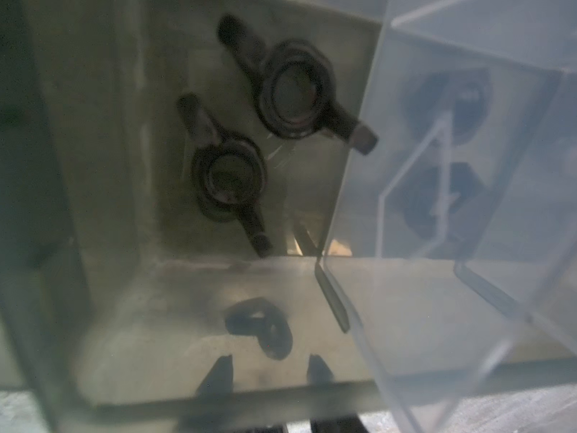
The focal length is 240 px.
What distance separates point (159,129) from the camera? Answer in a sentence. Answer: The depth of point (159,129) is 6.4cm.
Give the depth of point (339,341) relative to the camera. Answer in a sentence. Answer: Relative to the camera, point (339,341) sits at a depth of 6.7cm.
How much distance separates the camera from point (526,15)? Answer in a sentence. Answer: The camera sees point (526,15) at a depth of 7.8cm.
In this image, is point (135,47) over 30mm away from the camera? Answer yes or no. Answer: Yes
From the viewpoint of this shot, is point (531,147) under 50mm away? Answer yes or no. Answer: No
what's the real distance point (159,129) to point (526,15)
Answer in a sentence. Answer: The segment joining point (159,129) and point (526,15) has a length of 10.8cm.
